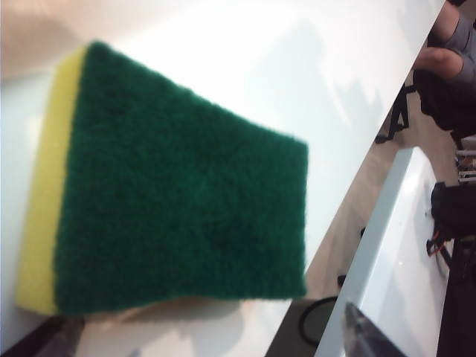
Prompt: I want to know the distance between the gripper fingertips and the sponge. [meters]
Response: 0.036 m.

